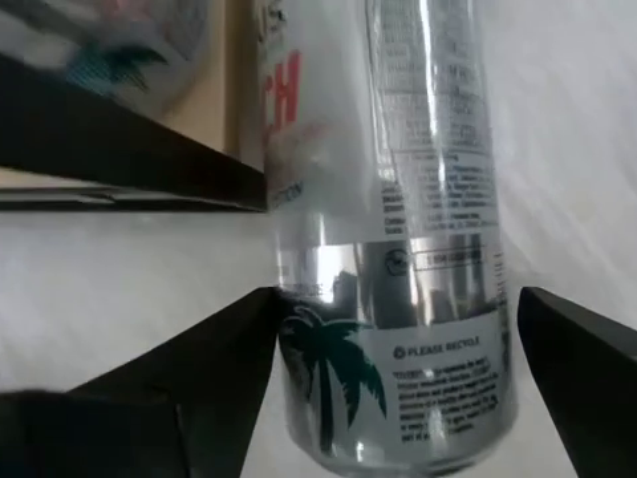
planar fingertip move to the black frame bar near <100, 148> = 45mm to the left; 47mm up
